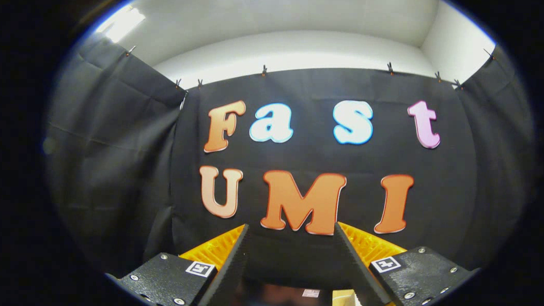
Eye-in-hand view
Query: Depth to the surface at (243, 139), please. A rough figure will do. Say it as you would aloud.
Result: eighty-three centimetres
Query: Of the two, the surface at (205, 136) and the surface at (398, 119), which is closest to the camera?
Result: the surface at (398, 119)
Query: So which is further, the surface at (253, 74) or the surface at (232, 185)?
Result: the surface at (253, 74)
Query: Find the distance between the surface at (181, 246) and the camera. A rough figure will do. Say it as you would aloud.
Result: seventy-eight centimetres
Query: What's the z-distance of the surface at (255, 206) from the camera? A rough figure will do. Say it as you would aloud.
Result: seventy centimetres
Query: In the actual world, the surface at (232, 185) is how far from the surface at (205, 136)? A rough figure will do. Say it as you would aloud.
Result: thirty-nine centimetres
